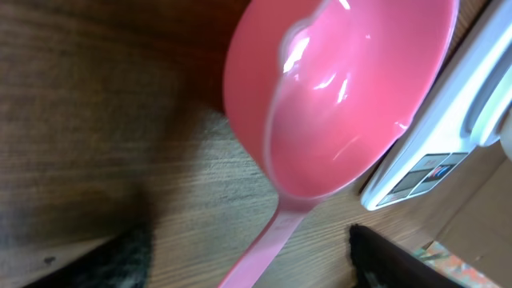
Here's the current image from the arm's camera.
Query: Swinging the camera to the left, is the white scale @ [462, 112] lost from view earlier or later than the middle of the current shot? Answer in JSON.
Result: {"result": "earlier"}
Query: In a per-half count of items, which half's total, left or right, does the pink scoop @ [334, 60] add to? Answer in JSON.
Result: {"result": "right"}
